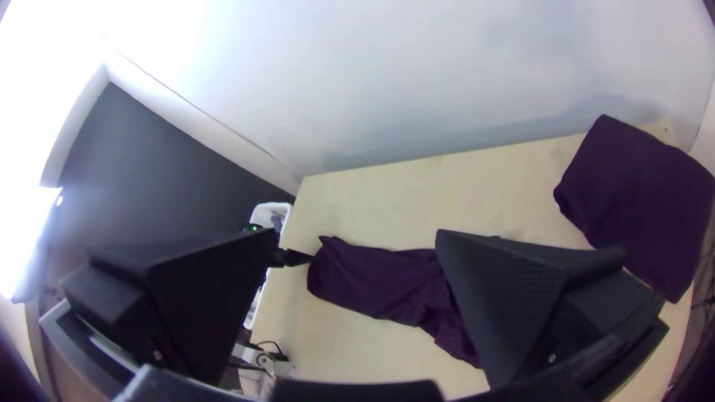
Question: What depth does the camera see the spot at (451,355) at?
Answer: About 33.1 cm from the camera.

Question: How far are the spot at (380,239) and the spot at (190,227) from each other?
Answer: Close to 147.4 cm.

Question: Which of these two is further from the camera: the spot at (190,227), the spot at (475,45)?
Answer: The spot at (190,227), I'd say.

